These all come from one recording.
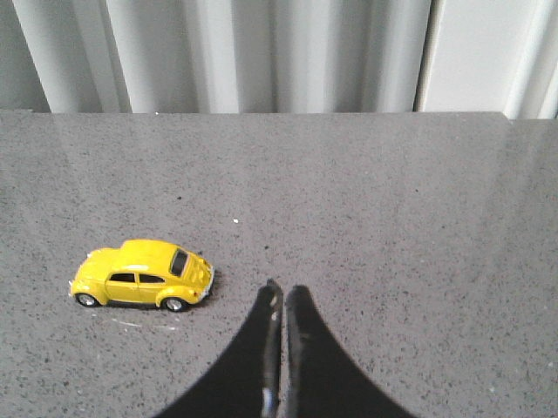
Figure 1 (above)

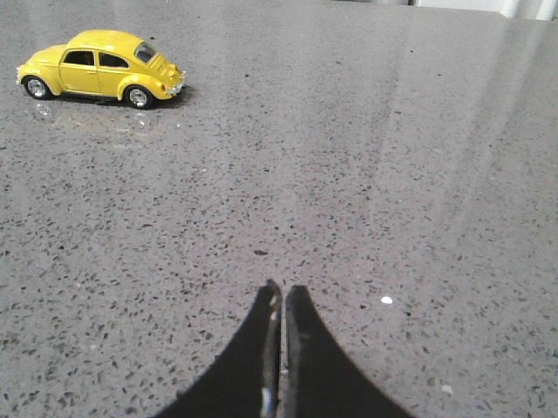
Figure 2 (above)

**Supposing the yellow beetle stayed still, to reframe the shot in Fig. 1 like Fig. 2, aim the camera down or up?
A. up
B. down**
B

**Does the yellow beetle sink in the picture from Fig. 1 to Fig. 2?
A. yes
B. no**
B

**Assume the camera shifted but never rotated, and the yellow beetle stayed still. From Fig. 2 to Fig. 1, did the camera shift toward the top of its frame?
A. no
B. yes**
B

